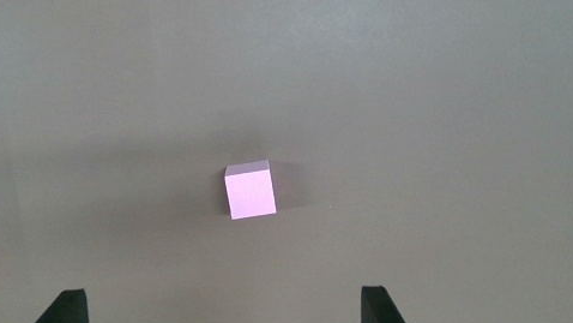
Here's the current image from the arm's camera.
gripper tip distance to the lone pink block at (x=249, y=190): 0.45 m
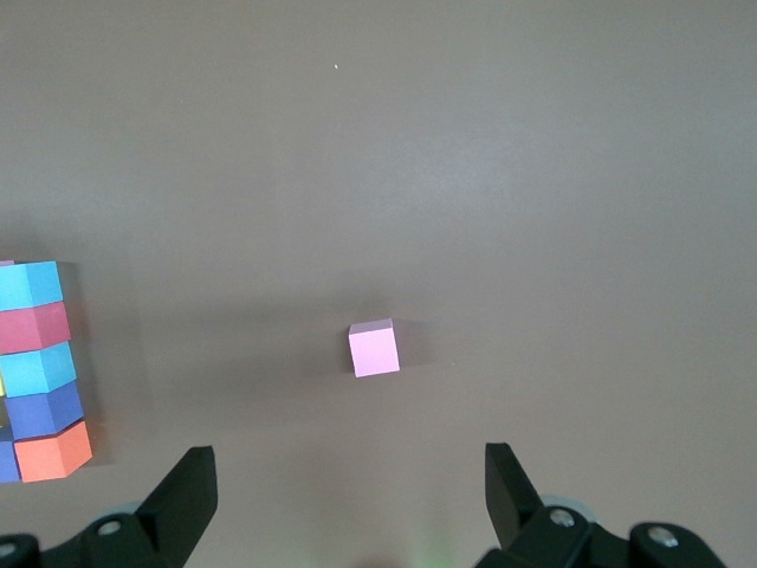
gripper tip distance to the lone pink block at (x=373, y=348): 0.45 m
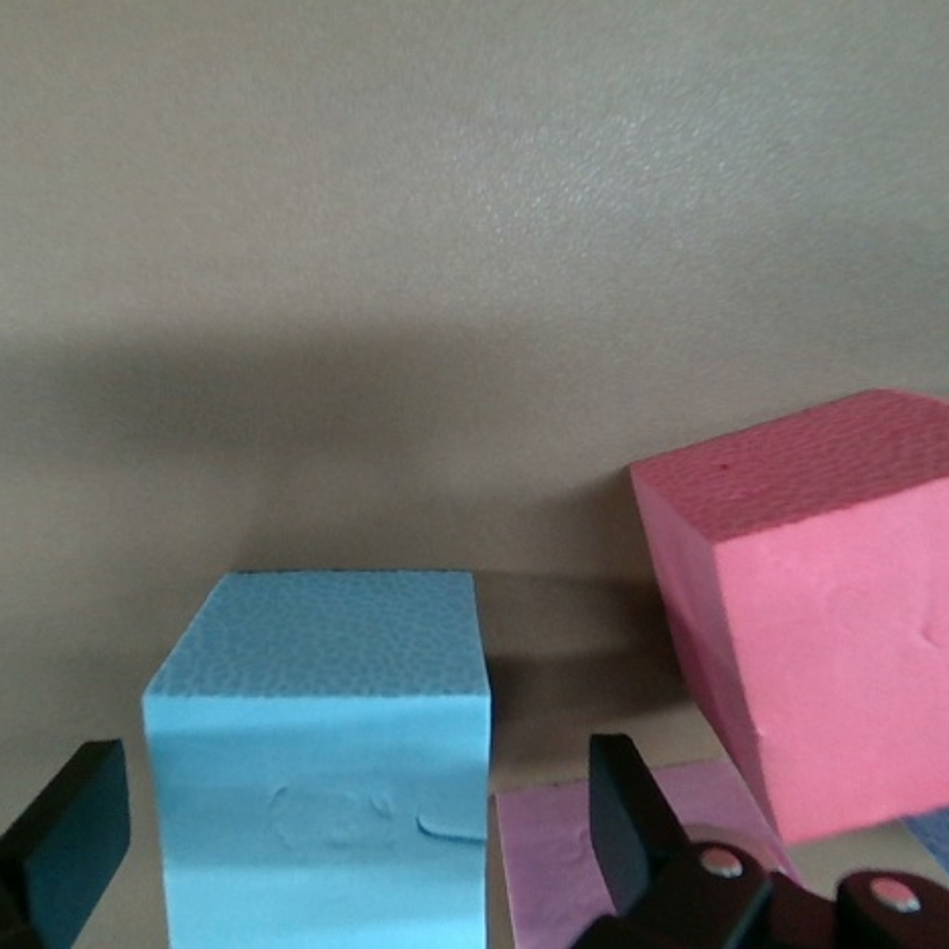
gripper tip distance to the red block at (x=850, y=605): 0.10 m
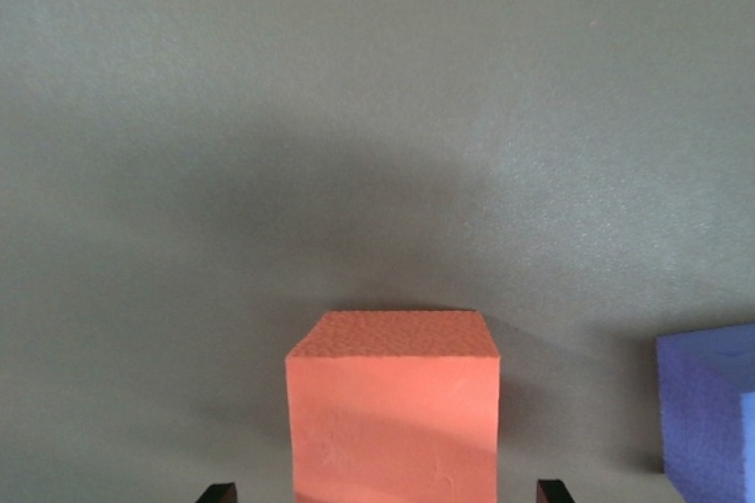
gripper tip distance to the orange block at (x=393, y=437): 0.04 m
